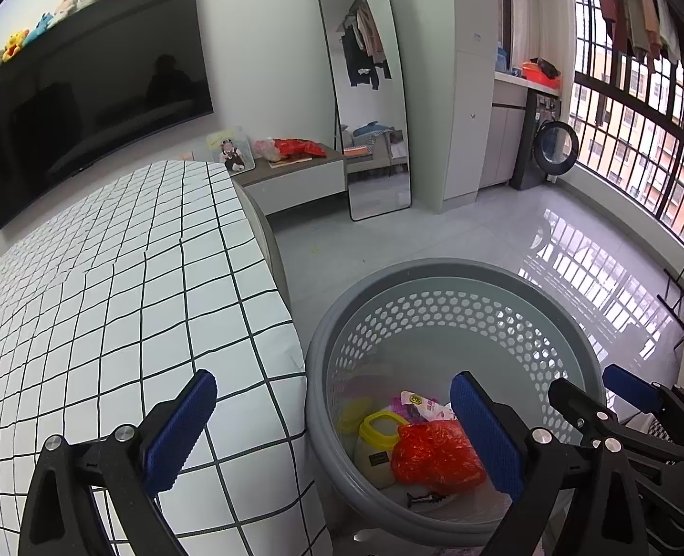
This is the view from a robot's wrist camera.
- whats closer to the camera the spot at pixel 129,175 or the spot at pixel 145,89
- The spot at pixel 129,175.
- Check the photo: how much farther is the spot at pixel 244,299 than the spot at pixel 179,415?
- 0.150 m.
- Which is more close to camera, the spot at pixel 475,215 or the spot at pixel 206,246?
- The spot at pixel 206,246.
